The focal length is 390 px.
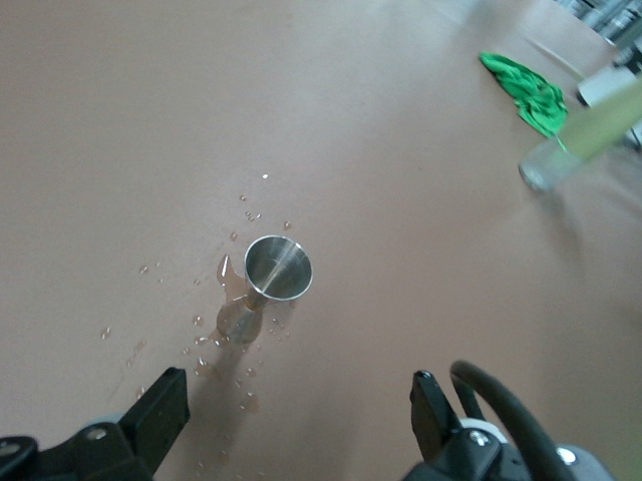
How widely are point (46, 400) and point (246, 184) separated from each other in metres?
0.261

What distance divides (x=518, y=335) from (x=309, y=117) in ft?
1.290

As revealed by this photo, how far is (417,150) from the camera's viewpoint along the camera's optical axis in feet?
1.958

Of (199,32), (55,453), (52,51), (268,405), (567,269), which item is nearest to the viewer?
(55,453)

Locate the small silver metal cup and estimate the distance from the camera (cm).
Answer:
(278, 269), 27.6 cm

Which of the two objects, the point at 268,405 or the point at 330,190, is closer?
the point at 268,405

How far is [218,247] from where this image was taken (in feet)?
1.244

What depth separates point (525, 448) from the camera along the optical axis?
0.099 meters

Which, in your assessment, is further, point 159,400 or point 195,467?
point 195,467

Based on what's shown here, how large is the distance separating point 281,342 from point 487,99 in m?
0.687

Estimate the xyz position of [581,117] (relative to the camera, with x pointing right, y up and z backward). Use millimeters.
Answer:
(407, 202, -610)

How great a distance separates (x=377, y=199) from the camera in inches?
19.87

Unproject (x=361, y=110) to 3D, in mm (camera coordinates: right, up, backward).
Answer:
(57, 204, -590)

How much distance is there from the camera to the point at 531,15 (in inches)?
48.24

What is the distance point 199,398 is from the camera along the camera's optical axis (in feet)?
1.006

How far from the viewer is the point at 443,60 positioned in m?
0.798

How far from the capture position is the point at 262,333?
1.164ft

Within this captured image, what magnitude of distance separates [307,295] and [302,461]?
0.148 m
